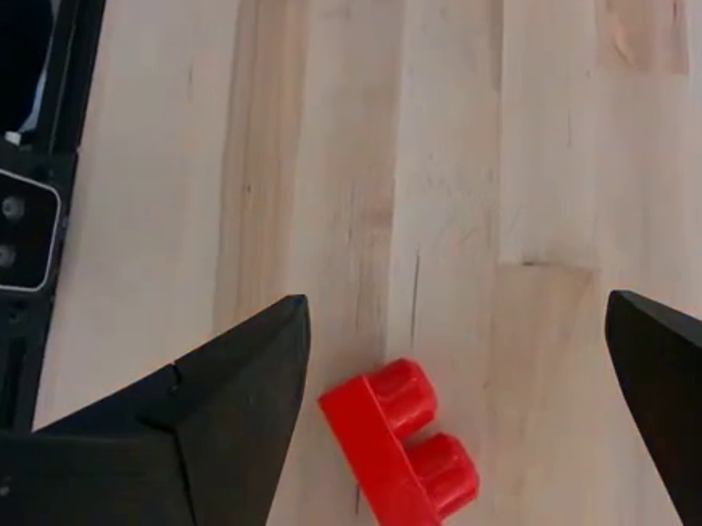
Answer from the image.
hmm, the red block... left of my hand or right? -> left
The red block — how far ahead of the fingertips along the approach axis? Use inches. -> about 1.7 inches
